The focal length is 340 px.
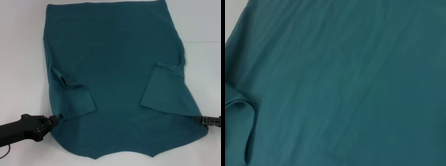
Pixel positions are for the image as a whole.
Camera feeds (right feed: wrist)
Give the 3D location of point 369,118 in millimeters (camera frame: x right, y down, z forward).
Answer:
(31, 33, 314)

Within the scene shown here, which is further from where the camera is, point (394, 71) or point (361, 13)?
point (361, 13)

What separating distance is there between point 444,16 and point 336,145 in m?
0.155

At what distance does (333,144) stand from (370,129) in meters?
0.044

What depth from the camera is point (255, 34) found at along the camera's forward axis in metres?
0.609

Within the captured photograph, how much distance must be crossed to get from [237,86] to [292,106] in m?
0.166

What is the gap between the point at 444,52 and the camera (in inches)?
11.32

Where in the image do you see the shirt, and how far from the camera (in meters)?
(365, 84), 0.341 meters

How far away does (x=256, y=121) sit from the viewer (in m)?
0.458

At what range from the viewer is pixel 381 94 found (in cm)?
31.8

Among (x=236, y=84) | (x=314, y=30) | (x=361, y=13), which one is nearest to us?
(x=361, y=13)

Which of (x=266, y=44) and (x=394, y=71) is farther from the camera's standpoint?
(x=266, y=44)

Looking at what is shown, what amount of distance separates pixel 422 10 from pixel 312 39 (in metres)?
0.175

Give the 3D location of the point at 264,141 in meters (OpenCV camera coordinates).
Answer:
(-0.083, 0.070, 0.419)

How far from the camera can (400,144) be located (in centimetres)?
27.8

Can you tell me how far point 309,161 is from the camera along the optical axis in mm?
342

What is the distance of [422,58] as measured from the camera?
0.301m

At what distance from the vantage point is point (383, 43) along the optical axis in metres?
0.350
